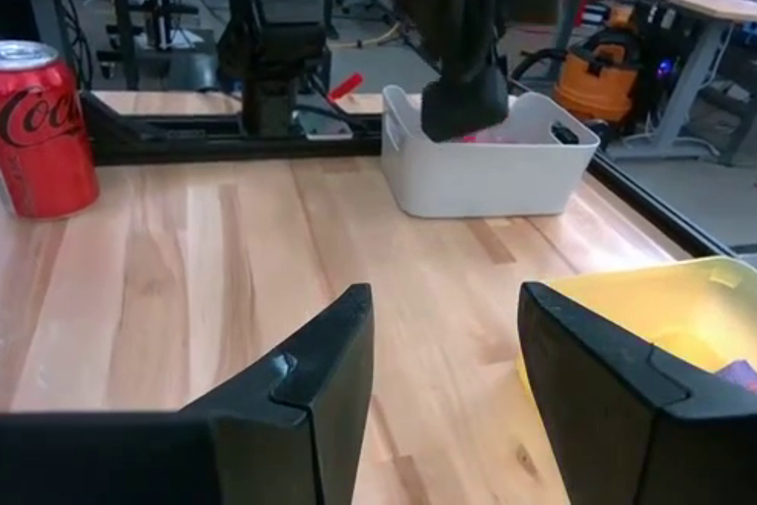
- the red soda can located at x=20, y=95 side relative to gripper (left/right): left
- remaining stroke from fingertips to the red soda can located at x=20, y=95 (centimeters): 24.3
